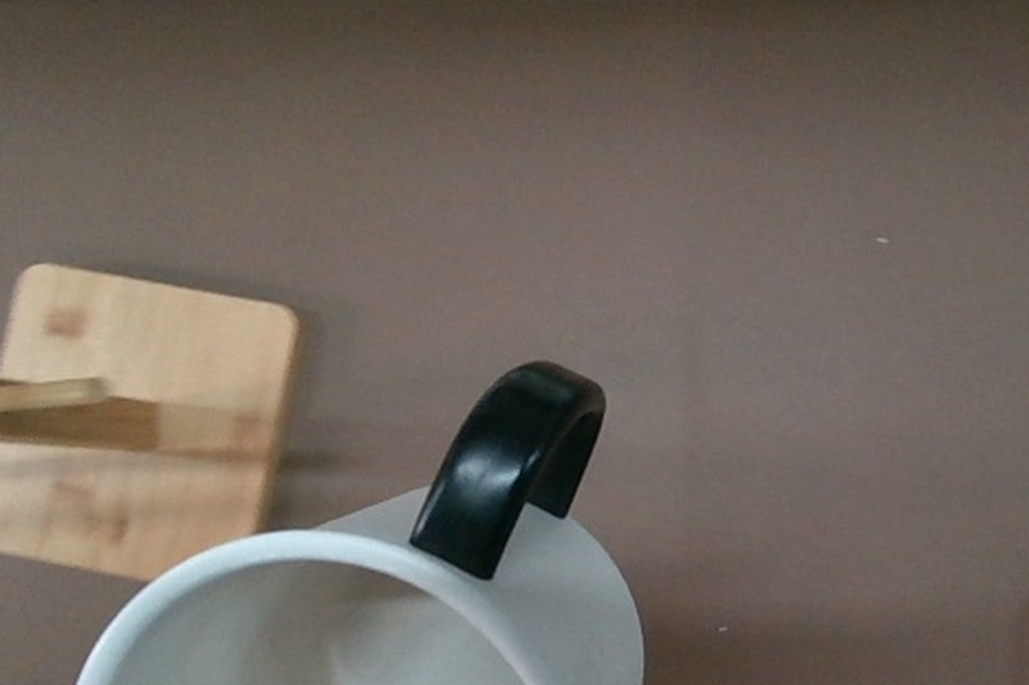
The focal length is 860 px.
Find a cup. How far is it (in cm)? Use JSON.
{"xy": [355, 672], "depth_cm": 19.3}
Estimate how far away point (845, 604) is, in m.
0.448
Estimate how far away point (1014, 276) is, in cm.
45.4
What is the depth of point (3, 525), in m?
0.463
